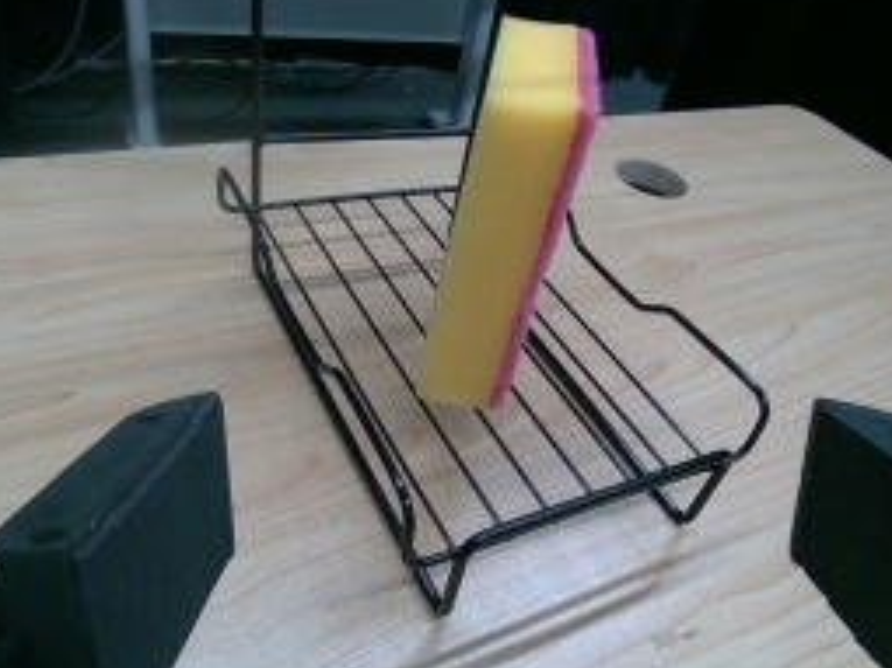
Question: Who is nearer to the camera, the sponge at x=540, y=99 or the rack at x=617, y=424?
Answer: The sponge.

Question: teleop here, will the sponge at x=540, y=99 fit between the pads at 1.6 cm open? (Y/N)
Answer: N

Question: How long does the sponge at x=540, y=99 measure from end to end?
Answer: Roughly 12.2 cm at its longest.

